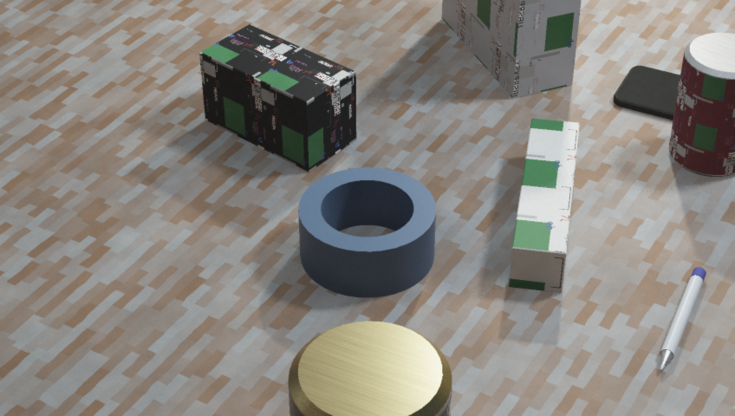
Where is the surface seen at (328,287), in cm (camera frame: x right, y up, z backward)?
(-3.2, -6.4, -110.8)

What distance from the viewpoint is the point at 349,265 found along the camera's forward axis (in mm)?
1083

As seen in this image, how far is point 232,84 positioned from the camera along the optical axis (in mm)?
1247

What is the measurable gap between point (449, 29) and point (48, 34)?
1.370 ft

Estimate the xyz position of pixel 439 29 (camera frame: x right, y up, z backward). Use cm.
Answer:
(7.6, 18.7, -143.7)

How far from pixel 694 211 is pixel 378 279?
29.8 cm

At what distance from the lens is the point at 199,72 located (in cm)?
137.1

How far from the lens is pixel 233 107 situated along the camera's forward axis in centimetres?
126.2

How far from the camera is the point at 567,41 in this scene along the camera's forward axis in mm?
1315

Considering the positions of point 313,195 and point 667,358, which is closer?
point 667,358

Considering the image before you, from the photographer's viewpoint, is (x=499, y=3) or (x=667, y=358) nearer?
(x=667, y=358)

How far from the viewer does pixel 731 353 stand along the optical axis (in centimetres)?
105.0

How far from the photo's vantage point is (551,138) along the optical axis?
1205 mm

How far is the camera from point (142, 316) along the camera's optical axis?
3.557 ft

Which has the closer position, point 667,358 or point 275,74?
point 667,358

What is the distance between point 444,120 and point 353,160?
0.107 m

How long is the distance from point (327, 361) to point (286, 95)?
0.671 meters

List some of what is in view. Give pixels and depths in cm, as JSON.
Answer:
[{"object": "box", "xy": [544, 206], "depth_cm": 112.7}]
